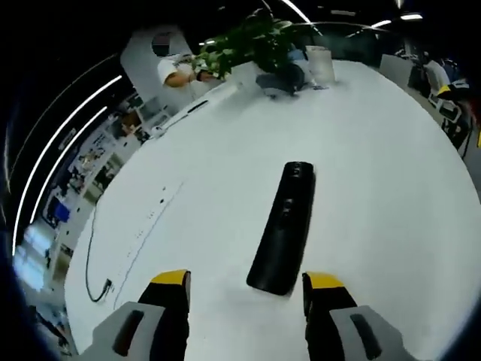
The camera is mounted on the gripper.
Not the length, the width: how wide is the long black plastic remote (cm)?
4.3cm

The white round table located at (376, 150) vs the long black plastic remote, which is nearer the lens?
the long black plastic remote

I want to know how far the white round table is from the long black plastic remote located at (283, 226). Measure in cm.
18.5cm

